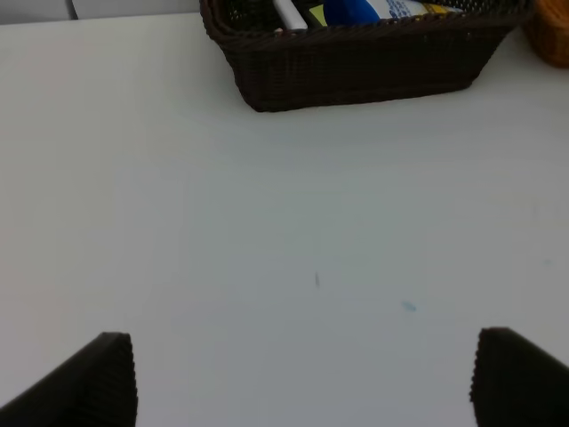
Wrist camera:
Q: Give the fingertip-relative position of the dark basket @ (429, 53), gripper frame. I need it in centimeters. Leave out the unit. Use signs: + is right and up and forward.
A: 13.0, 1.7, 42.4
